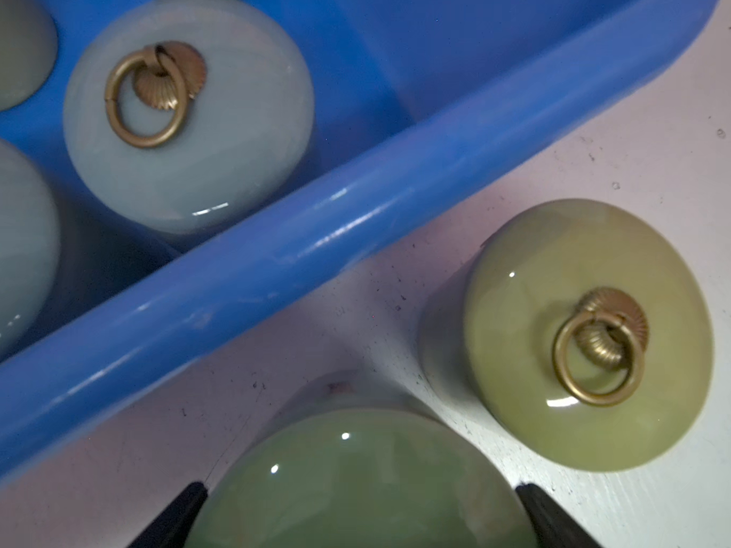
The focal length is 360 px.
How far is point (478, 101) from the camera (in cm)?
7.9
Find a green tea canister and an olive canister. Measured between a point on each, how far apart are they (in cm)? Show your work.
Green tea canister: pixel (360, 530), depth ≈ 6.8 cm
Olive canister: pixel (588, 337), depth ≈ 10.0 cm
Gap in the image plane ≈ 7.1 cm
Depth gap = 10.0 - 6.8 = 3.2 cm
Total distance = sqrt(gap in the image plane^2 + depth gap^2) = sqrt(7.1^2 + 3.2^2) = 7.8 cm
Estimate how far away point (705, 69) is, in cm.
22.6
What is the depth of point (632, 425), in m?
0.102
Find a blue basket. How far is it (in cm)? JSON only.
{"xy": [233, 276], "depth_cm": 7.1}
